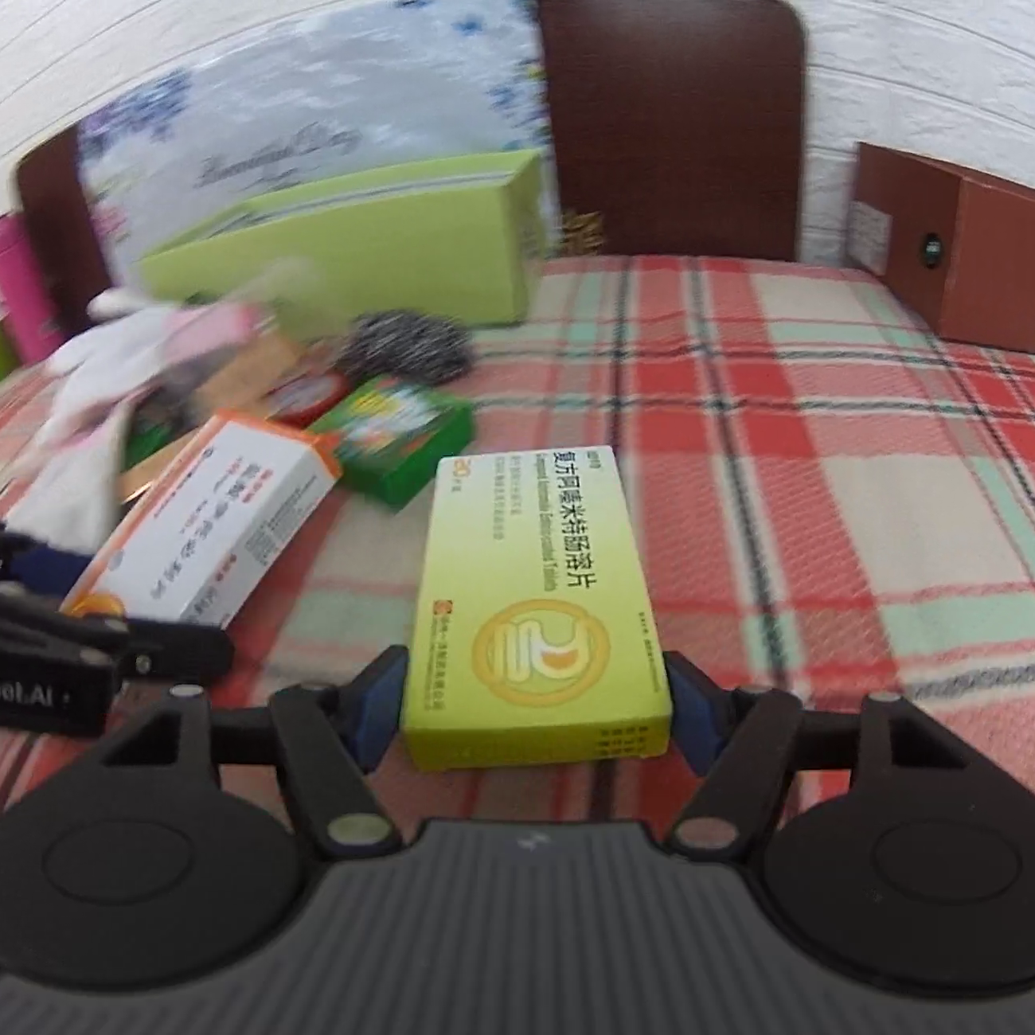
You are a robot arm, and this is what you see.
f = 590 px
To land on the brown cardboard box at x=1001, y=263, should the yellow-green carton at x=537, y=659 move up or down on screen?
Up.

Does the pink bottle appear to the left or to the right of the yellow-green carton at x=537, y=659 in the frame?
Left.

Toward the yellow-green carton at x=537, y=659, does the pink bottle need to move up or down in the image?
Down.

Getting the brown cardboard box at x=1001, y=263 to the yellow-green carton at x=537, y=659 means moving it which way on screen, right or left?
Left.

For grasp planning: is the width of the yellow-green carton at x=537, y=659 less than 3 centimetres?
No.

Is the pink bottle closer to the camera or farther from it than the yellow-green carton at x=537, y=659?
Farther.

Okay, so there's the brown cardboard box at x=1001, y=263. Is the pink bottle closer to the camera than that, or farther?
Farther.

